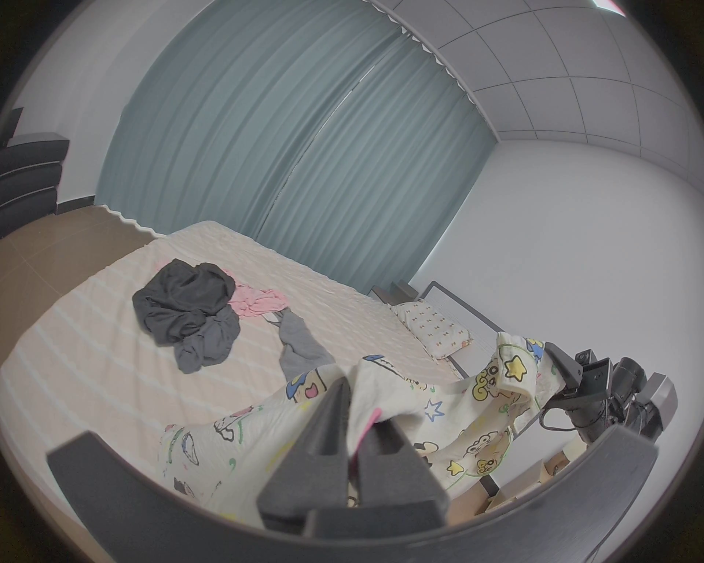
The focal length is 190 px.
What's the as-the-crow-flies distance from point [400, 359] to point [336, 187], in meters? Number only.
1.360

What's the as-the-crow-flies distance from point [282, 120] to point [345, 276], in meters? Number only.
1.466

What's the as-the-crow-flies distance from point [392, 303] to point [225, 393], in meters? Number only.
1.671

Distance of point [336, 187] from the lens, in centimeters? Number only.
147.8

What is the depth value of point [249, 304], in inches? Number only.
22.6

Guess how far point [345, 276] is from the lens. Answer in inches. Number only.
73.9

